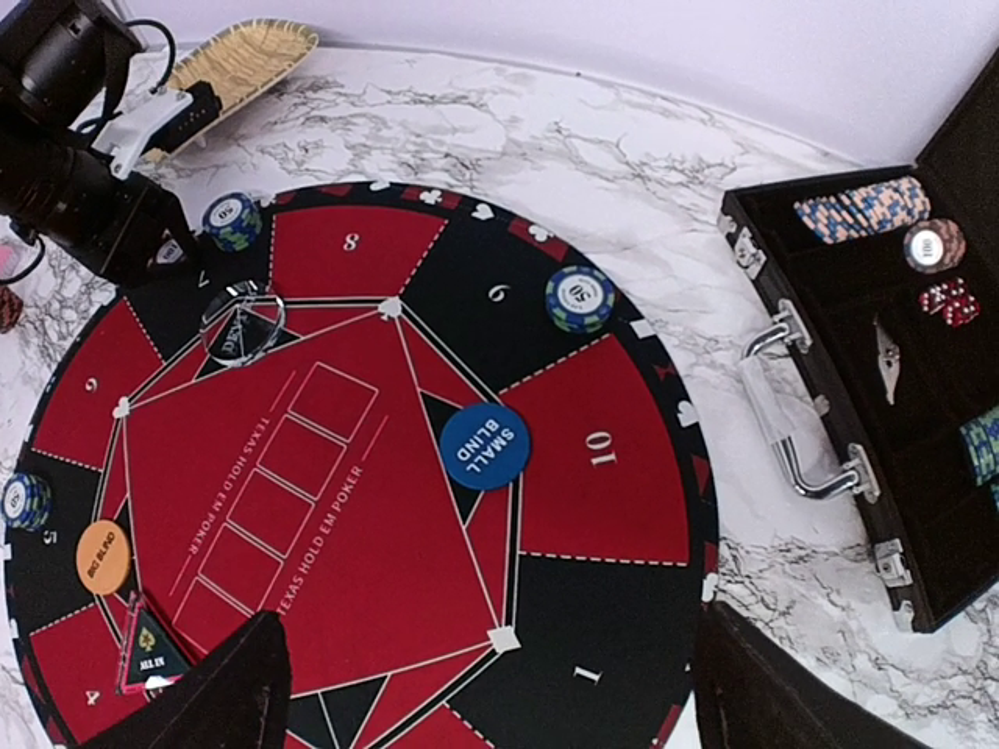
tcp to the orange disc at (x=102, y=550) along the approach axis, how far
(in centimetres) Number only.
13.2
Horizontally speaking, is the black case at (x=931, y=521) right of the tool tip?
yes
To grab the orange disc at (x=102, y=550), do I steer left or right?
left
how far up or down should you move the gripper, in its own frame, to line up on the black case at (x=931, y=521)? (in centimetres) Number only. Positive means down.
8.8
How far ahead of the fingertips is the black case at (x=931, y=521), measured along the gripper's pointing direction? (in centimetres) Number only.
10.2
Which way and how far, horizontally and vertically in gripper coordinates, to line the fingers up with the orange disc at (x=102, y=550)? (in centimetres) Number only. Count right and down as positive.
[-24.4, 13.2]
